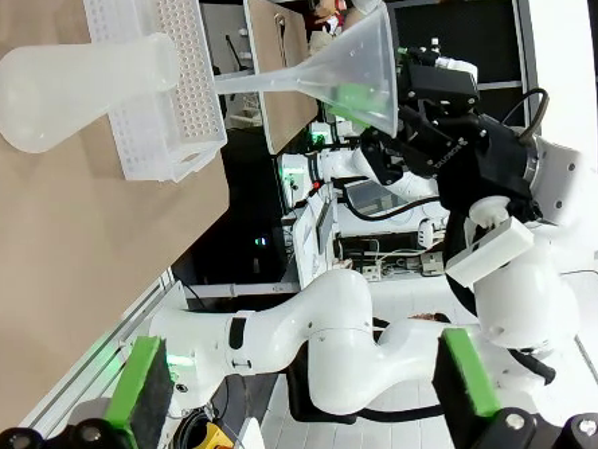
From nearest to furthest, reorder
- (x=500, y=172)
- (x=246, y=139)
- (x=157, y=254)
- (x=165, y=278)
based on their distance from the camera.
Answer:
(x=500, y=172) < (x=157, y=254) < (x=165, y=278) < (x=246, y=139)

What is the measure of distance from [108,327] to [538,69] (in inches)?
172.23

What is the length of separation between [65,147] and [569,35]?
14.815 feet

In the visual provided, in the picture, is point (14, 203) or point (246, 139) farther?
point (246, 139)

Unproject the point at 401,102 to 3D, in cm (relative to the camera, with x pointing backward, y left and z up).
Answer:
(-35.7, -7.8, 9.2)

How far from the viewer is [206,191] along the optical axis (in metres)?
0.841

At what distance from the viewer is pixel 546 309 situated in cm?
44.6

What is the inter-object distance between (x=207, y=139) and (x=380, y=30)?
48.3 cm

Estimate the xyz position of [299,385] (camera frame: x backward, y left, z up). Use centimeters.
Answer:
(-252.5, 0.1, -86.3)

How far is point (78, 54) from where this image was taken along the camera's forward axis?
37.1 cm

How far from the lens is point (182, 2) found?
0.670 m

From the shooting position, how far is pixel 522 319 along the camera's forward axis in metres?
0.448

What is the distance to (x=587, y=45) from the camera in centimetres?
370.0

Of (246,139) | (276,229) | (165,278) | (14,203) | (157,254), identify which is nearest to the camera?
(14,203)

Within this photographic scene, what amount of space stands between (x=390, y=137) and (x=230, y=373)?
58.0 cm

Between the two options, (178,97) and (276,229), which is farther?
(276,229)

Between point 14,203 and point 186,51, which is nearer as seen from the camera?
point 14,203

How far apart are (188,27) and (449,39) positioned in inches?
160.83

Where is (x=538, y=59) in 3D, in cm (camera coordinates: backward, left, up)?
(-384.2, -215.0, 146.9)

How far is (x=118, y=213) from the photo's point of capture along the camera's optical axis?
56.9 cm

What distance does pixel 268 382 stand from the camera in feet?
11.304

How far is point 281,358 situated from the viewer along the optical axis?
80.2 centimetres

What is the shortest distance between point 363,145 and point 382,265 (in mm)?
4461
